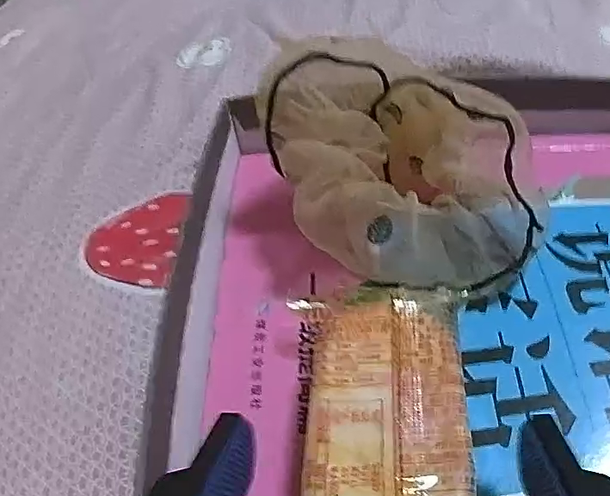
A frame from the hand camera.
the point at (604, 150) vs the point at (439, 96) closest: The point at (439, 96)
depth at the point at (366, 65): 18.0 centimetres
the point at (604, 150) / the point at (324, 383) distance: 17.7 centimetres
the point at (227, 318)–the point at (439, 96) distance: 10.7 centimetres
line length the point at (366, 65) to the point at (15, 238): 17.5 centimetres
